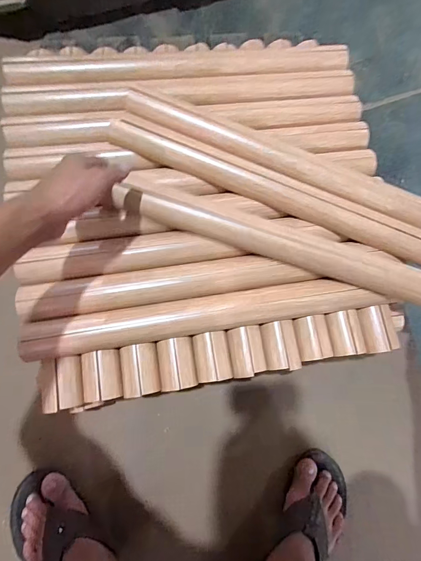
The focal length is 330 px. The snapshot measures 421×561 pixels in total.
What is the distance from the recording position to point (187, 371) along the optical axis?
451 mm

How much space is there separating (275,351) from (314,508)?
25.6 cm

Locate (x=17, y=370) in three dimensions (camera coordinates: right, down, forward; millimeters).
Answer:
(-337, 157, 570)

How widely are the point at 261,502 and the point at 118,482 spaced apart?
0.232 metres

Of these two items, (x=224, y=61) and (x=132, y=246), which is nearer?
(x=132, y=246)

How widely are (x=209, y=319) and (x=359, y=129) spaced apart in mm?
386

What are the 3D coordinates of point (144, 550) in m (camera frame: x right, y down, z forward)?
(-0.101, 0.410, 0.494)

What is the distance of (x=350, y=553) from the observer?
0.537 meters

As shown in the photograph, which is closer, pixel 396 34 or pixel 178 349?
pixel 178 349

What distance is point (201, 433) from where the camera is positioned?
56.0cm

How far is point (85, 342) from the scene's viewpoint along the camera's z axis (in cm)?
42.3

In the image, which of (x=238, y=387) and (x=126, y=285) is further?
(x=238, y=387)

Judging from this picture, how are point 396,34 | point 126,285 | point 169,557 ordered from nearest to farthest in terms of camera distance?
point 126,285 → point 169,557 → point 396,34

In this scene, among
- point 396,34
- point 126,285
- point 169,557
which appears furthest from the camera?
point 396,34

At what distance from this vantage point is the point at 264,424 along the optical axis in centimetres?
56.2

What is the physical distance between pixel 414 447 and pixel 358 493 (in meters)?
0.127

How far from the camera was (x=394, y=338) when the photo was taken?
1.588ft

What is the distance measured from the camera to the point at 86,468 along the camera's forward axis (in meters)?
0.507

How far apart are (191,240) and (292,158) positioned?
195 mm

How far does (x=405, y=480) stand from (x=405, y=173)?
739 mm

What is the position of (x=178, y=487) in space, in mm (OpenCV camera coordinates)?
(-52, 338, 533)

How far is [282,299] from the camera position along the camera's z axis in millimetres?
466

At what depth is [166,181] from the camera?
469mm
